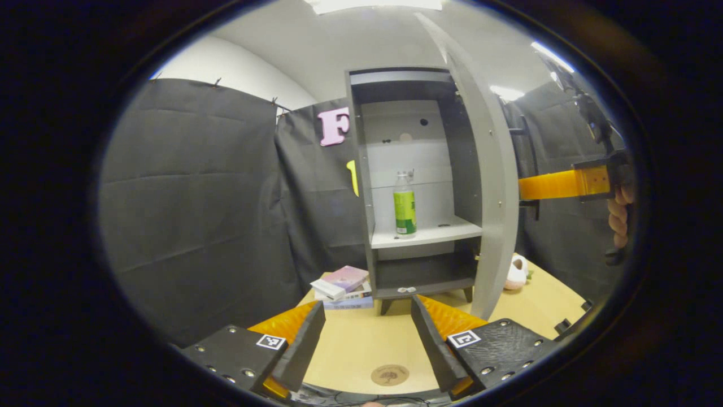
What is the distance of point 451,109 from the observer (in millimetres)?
546

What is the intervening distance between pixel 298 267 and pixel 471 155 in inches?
48.84

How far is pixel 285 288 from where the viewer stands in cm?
100.9

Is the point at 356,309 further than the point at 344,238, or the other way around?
the point at 344,238

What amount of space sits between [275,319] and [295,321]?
0.046 ft

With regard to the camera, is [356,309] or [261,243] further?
[261,243]

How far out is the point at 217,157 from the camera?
2.319 ft

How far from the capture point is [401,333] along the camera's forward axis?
467 mm

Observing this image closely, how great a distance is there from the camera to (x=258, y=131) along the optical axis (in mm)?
997

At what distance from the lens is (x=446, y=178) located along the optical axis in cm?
74.8

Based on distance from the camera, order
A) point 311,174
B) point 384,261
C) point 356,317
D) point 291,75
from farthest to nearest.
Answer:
point 291,75 > point 311,174 > point 384,261 > point 356,317

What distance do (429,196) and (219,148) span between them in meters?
1.125

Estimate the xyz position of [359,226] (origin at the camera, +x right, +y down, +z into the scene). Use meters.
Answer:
(-0.007, 0.146, 1.118)

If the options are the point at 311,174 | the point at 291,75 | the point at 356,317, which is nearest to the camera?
the point at 356,317

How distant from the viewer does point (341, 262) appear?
1143 millimetres

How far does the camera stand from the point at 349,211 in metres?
1.127

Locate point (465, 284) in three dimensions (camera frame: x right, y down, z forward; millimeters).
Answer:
(387, 327, 526)

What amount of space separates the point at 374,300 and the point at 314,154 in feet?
3.541

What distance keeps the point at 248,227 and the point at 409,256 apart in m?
0.885

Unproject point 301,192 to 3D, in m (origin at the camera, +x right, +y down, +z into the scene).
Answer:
(-0.382, -0.103, 1.130)

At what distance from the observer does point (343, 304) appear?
64.3 cm

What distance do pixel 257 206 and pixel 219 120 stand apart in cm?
66.0
